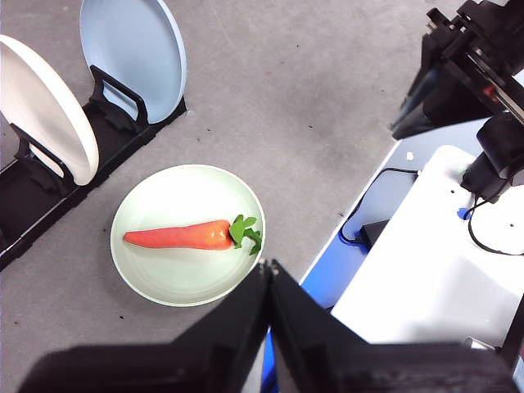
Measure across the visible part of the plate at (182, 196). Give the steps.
Real span ≈ 18.8 cm
Edge pixels: (187, 165), (187, 305)
Apparent span = 305 − 165 = 140 px
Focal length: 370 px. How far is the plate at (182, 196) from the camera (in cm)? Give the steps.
Depth = focal length × real span / apparent span = 370 × 18.8 / 140 = 49.7 cm
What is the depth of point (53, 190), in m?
0.52
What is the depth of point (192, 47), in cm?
67.9
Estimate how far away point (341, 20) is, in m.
0.73
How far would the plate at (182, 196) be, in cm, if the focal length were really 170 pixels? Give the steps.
Depth = focal length × real span / apparent span = 170 × 18.8 / 140 = 22.8 cm
